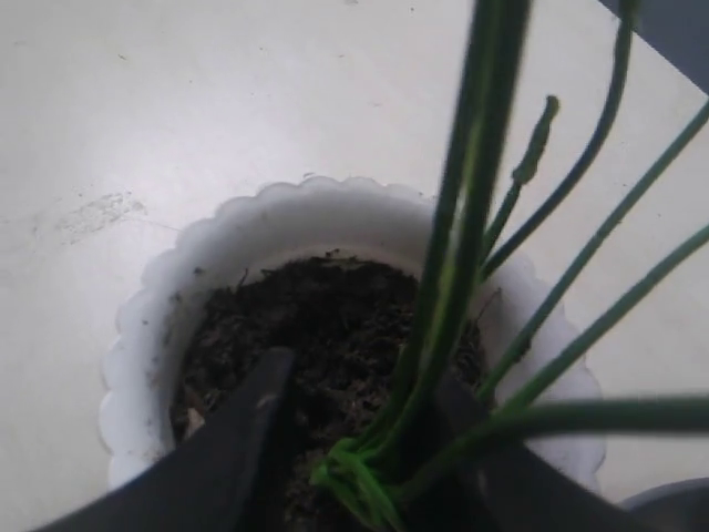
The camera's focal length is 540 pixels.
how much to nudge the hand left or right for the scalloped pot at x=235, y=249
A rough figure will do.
3 centimetres to the left
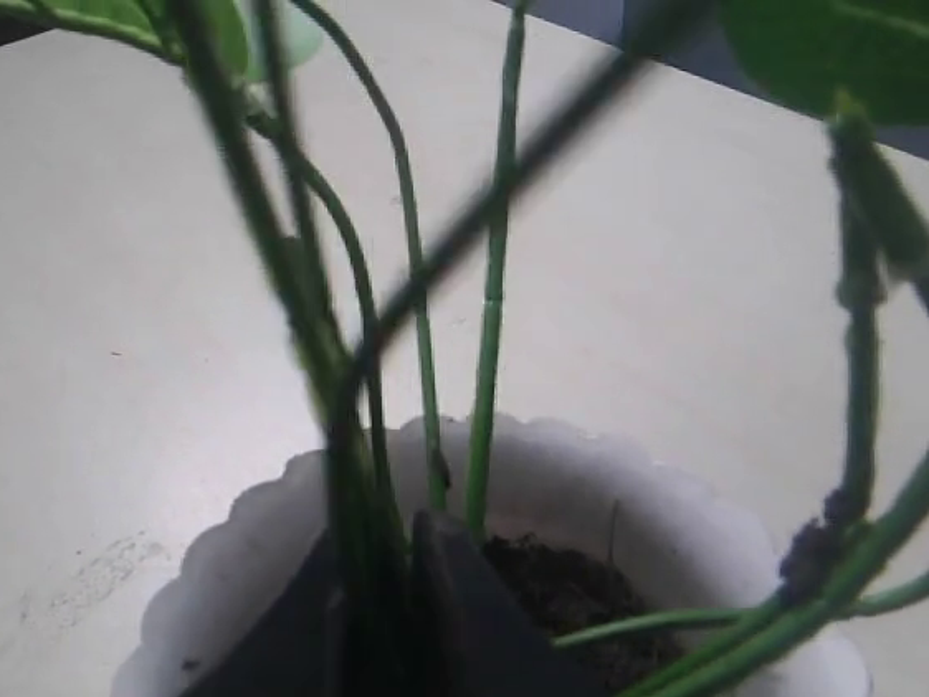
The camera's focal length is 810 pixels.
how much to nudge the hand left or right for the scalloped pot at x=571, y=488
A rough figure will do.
3 centimetres to the right
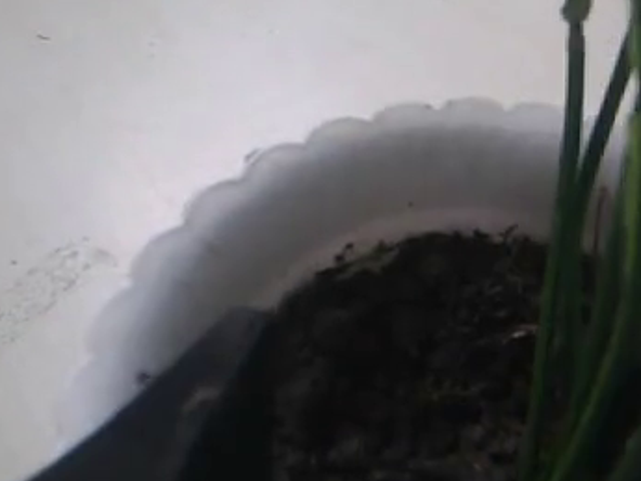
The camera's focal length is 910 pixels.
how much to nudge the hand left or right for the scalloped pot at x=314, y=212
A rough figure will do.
2 centimetres to the left
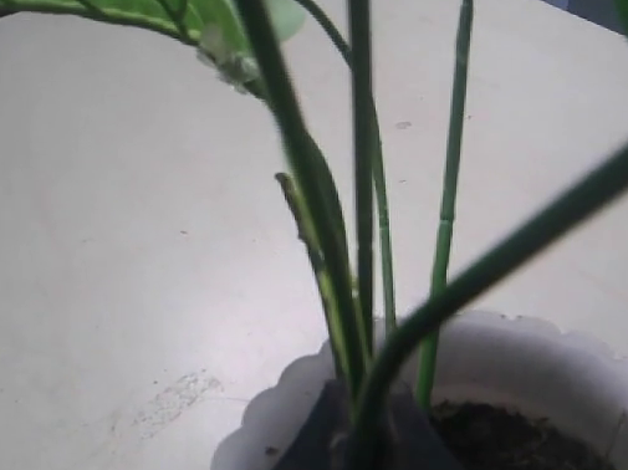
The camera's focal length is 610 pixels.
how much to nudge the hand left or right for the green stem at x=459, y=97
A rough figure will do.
6 centimetres to the right
